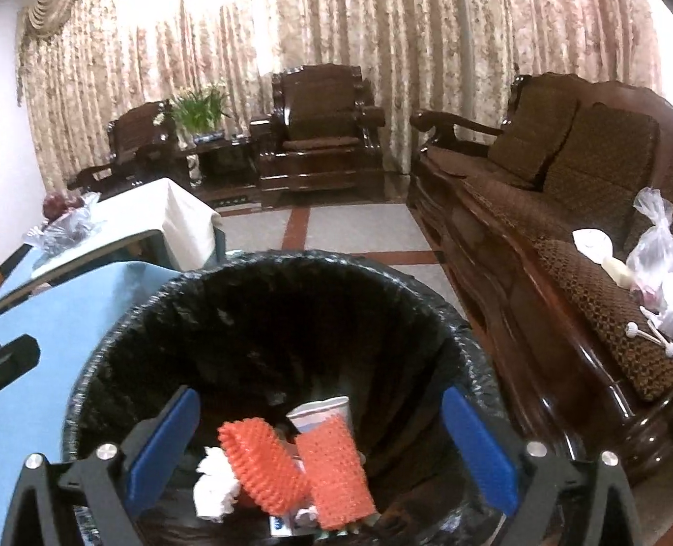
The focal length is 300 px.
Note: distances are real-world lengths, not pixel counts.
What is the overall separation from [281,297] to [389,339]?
0.12 metres

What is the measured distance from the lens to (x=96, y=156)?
231.2 centimetres

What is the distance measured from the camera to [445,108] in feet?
7.59

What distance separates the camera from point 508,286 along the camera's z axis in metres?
0.72

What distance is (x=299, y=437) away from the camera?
0.33 m

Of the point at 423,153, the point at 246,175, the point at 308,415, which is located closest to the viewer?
the point at 308,415

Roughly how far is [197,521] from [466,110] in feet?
9.91

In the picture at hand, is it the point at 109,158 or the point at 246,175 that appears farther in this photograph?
the point at 109,158

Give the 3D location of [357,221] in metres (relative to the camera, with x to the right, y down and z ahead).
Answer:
(0.117, -0.294, 1.695)

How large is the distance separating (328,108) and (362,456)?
237.6 centimetres

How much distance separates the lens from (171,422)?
0.08 m

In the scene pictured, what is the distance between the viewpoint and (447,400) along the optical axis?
10.4 centimetres

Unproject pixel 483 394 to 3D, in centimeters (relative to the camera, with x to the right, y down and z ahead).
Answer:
(9.7, 7.6, 16.8)

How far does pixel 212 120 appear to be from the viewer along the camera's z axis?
1833mm

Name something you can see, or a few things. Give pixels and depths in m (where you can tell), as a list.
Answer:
- black bag (90, 389): 0.176 m
- paper cup (321, 411): 0.351 m
- blue-covered table (41, 320)
- dark wooden sofa (567, 202): 0.926 m

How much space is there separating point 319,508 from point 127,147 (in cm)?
303.8

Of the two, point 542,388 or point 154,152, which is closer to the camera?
point 542,388

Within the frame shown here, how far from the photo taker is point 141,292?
1.372 feet
